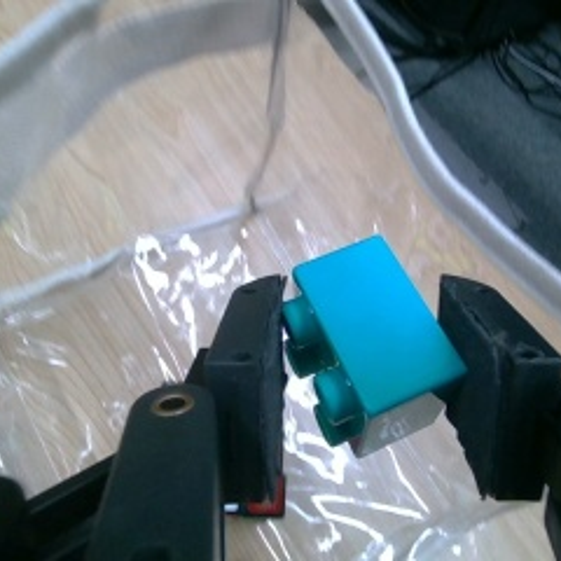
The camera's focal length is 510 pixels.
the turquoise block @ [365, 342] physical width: 1.1 in
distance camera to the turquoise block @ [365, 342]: 3.5 in
